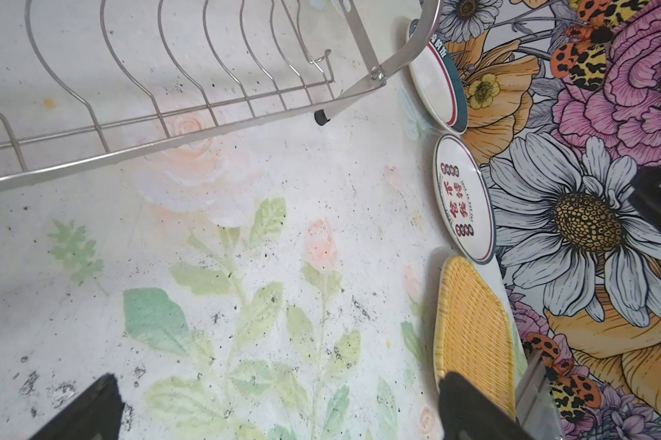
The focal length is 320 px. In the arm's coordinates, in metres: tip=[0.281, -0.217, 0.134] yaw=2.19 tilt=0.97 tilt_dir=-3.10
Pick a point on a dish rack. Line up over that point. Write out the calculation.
Dish rack: pixel (25, 48)
Where the gripper would land: (146, 356)
Offset right in the picture ≈ -0.087 m
Offset up in the picture ≈ 0.162 m
Picture right, in the arm's axes = (cos(yaw), sin(yaw)) = (cos(2.19), sin(2.19)) = (-0.580, 0.814)
Picture up, in the arm's axes = (-sin(yaw), cos(yaw)) = (-0.814, -0.580)
Move = offset right × picture right + offset up × picture up = -0.087 × (-0.580, 0.814) + 0.162 × (-0.814, -0.580) = (-0.081, -0.165) m
New position = tip + move = (0.281, -0.217) + (-0.081, -0.165) = (0.200, -0.382) m
Length of the move = √((-0.081)² + (-0.165)²) = 0.184 m
Already lined up (within 0.02 m)? 0.184 ≥ 0.02, so no
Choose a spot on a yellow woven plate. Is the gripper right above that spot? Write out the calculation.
Yellow woven plate: pixel (474, 341)
Where the gripper would land: (146, 356)
Offset right in the picture ≈ 0.424 m
Offset up in the picture ≈ -0.010 m (as if seen from straight overhead; perspective puts the point's pixel above the landing spot)
Picture right, in the arm's axes = (cos(yaw), sin(yaw)) = (cos(2.19), sin(2.19)) = (-0.580, 0.814)
Picture up, in the arm's axes = (-sin(yaw), cos(yaw)) = (-0.814, -0.580)
Move = offset right × picture right + offset up × picture up = 0.424 × (-0.580, 0.814) + (-0.010) × (-0.814, -0.580) = (-0.238, 0.351) m
New position = tip + move = (0.281, -0.217) + (-0.238, 0.351) = (0.043, 0.134) m
Length of the move = √((-0.238)² + 0.351²) = 0.424 m
Lined up (within 0.02 m)? 0.424 ≥ 0.02, so no
